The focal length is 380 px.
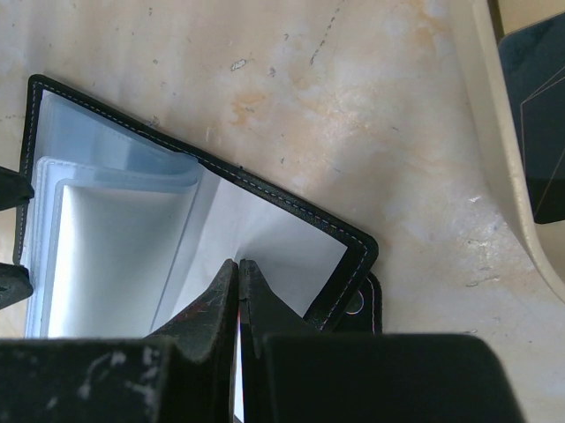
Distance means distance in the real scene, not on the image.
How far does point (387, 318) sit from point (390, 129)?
0.221 ft

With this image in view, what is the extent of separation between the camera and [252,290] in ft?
0.351

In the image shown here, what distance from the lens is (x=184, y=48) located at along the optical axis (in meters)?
0.138

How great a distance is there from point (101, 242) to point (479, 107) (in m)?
0.128

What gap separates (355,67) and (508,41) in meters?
0.042

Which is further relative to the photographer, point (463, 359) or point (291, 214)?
point (291, 214)

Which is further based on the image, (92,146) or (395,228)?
(92,146)

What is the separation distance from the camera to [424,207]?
128 mm

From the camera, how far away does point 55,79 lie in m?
0.160

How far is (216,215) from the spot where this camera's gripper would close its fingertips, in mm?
22

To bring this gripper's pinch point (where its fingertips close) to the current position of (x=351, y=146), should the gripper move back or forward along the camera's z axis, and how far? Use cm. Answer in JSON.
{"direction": "back", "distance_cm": 1.8}

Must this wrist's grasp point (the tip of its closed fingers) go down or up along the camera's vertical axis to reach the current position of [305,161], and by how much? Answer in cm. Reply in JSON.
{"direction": "up", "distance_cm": 3.9}

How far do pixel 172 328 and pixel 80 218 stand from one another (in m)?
0.073

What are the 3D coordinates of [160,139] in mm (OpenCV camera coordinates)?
(-49, -29, 148)

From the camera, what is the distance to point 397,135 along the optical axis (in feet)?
0.408

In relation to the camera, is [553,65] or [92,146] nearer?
[553,65]

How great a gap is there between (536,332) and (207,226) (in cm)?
11.9

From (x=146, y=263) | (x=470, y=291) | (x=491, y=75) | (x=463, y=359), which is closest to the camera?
(x=463, y=359)

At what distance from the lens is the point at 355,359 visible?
33 mm

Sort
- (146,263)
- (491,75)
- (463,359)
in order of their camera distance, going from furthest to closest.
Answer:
(146,263)
(491,75)
(463,359)

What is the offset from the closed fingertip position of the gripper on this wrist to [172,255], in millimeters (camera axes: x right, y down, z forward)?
(-31, -3, 11)

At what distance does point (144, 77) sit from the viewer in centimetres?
14.6

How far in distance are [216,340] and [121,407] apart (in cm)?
4.4

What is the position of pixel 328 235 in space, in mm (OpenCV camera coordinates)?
(16, 9, 137)

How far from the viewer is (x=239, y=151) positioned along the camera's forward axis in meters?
0.142

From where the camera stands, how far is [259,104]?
13.5 cm

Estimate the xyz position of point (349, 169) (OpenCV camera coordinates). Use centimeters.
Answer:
(2.2, -1.4, 13.2)
